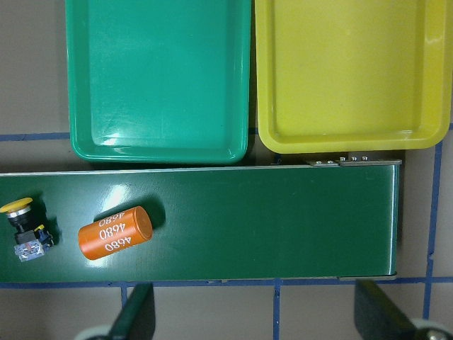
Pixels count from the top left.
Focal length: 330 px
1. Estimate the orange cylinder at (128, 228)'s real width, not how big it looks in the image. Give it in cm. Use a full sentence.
The orange cylinder at (128, 228) has a width of 4.4 cm.
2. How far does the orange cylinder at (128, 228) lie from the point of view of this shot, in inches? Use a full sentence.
The camera is separated from the orange cylinder at (128, 228) by 16.0 in.
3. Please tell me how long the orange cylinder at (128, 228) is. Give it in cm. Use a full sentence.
Taking its longest dimension, the orange cylinder at (128, 228) measures about 9.2 cm.
